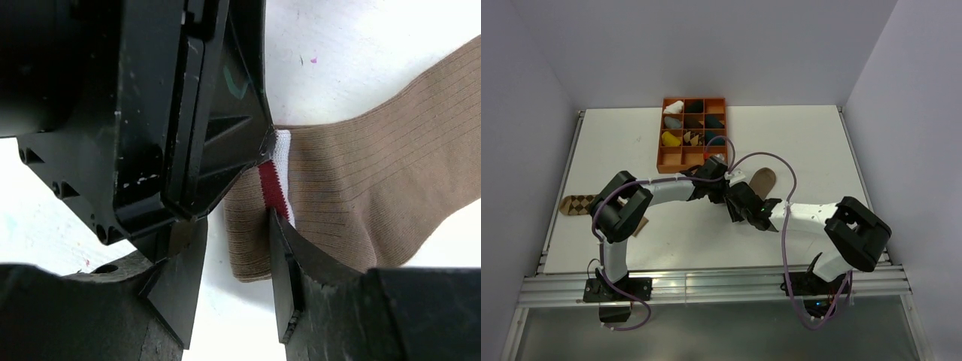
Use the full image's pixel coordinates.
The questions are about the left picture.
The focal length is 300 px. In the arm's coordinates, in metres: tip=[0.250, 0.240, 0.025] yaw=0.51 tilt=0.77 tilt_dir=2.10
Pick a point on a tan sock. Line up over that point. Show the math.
Tan sock: pixel (361, 188)
Going straight down, the gripper lands at: (236, 214)
Offset right in the picture ≈ 0.068 m
Offset up in the picture ≈ 0.011 m
Picture right, in the arm's axes = (cos(yaw), sin(yaw)) = (cos(0.51), sin(0.51)) = (0.873, 0.488)
Picture up, in the arm's axes = (-sin(yaw), cos(yaw)) = (-0.488, 0.873)
Move = offset right × picture right + offset up × picture up = 0.068 × (0.873, 0.488) + 0.011 × (-0.488, 0.873) = (0.054, 0.043) m
Target = tip + move = (0.250, 0.240) + (0.054, 0.043) = (0.304, 0.283) m
Length of the move = √(0.054² + 0.043²) = 0.069 m
Already lined up (within 0.02 m)? 0.069 ≥ 0.02, so no
